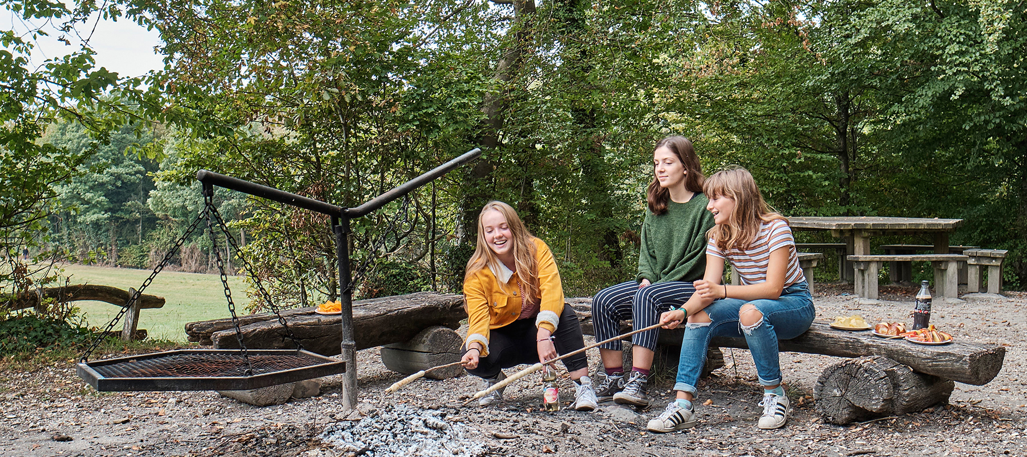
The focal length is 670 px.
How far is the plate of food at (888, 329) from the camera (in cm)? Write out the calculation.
Endpoints: (873, 329), (906, 329)
Real span ≈ 16.1 cm
Span in pixels = 906 − 873 = 33 px
Depth = focal length × real span / span in pixels = 670 × 16.1 / 33 = 326.9 cm
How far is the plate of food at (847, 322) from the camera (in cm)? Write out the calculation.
Endpoints: (829, 325), (869, 324)
Real span ≈ 20.1 cm
Span in pixels = √((869 − 829)² + (325 − 324)²) = 40 px
Depth = focal length × real span / span in pixels = 670 × 20.1 / 40 = 336.7 cm
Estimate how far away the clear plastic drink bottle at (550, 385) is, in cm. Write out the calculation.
Endpoints: (548, 364), (552, 411)
Real span ≈ 23.3 cm
Span in pixels = √((552 − 548)² + (411 − 364)²) = 47 px
Depth = focal length × real span / span in pixels = 670 × 23.3 / 47 = 332.1 cm
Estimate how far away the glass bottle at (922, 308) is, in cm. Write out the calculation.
Endpoints: (925, 280), (920, 329)
Real span ≈ 24.8 cm
Span in pixels = √((925 − 920)² + (329 − 280)²) = 49 px
Depth = focal length × real span / span in pixels = 670 × 24.8 / 49 = 339.1 cm
